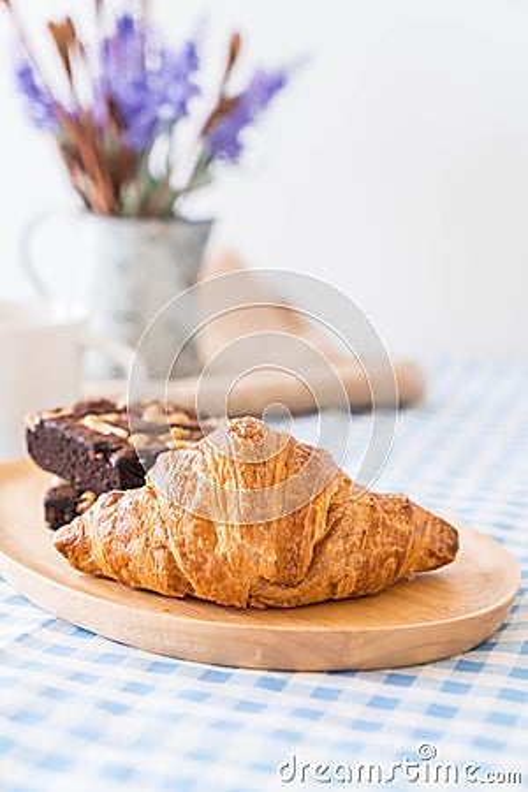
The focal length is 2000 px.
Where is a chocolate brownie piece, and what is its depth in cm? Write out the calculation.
Pixel: (110, 440)
Opposite edges: (29, 451), (217, 423)
Span in pixels = sqrt((217 - 29)^2 + (451 - 423)^2) = 190 px
Physical span: about 8.0 cm
Distance = focal length * physical span / span in pixels = 2000 * 8.0 / 190 = 84.2 cm
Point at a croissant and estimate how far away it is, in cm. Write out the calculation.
Pixel: (256, 527)
Opposite edges: (58, 530), (456, 534)
Span in pixels = sqrt((456 - 58)^2 + (534 - 530)^2) = 398 px
Physical span: about 15.0 cm
Distance = focal length * physical span / span in pixels = 2000 * 15.0 / 398 = 75.4 cm
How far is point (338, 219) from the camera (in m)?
1.447
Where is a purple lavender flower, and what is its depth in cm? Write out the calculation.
Pixel: (146, 81)
Opposite edges: (129, 16), (159, 132)
Span in pixels = sqrt((159 - 129)^2 + (132 - 16)^2) = 120 px
Physical span: about 6.6 cm
Distance = focal length * physical span / span in pixels = 2000 * 6.6 / 120 = 110.0 cm
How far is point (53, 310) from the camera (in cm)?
104.6
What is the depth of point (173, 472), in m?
0.761
